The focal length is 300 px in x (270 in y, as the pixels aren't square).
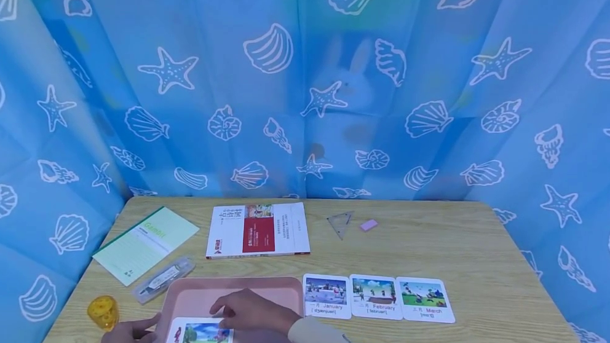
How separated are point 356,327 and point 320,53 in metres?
0.568

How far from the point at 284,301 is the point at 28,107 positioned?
2.052 feet

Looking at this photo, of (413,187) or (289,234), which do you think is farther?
(413,187)

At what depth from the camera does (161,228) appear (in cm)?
73.4

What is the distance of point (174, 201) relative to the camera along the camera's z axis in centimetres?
81.5

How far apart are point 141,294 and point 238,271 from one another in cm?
20.0

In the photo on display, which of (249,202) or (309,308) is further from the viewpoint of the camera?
(249,202)

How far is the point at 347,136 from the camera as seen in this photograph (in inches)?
28.02

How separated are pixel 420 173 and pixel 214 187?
53.4 cm

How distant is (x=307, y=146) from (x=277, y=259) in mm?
301

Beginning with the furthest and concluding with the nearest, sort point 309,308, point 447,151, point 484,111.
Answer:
point 447,151, point 484,111, point 309,308

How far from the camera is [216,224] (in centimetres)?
74.8

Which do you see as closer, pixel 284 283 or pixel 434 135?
pixel 284 283

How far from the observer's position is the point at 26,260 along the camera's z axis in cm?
52.2

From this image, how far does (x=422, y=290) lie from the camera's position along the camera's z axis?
643mm

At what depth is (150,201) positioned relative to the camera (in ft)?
2.657

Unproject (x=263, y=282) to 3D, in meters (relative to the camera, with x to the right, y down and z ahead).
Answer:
(-0.088, 0.262, 0.629)

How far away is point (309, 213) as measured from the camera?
2.618 feet

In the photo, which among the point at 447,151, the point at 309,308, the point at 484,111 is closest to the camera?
the point at 309,308

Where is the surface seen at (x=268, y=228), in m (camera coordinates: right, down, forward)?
(-0.090, 0.156, 0.740)

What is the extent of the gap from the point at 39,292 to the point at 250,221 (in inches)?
17.31

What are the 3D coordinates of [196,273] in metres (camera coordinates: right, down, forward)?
(-0.243, 0.252, 0.653)

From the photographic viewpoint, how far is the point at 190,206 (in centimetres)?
79.9
